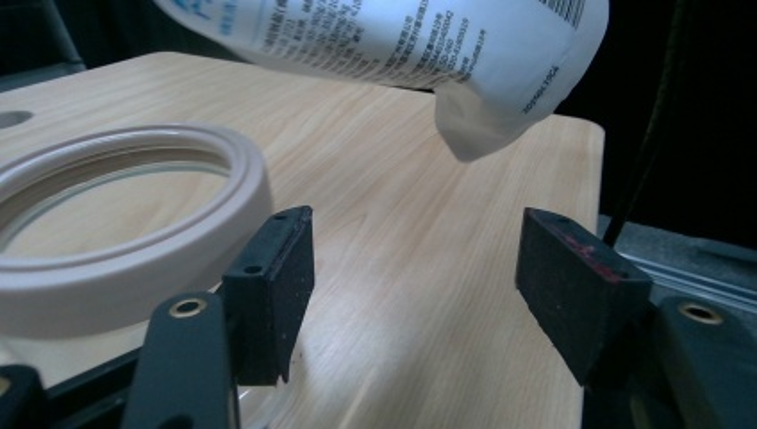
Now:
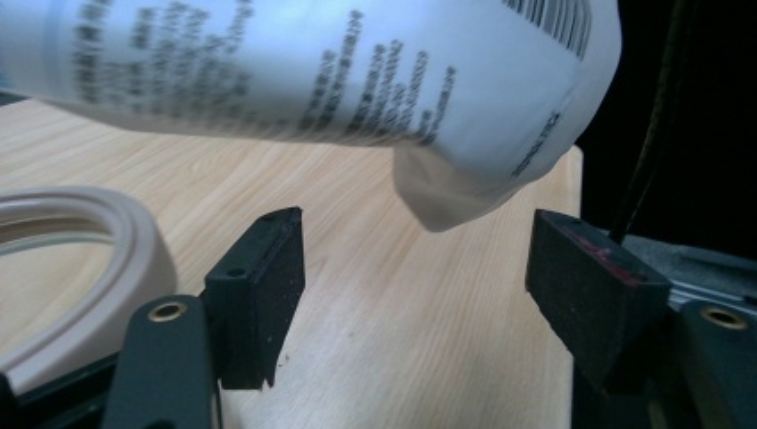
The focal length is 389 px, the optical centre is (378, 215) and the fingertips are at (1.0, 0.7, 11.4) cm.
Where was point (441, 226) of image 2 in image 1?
[469, 156]
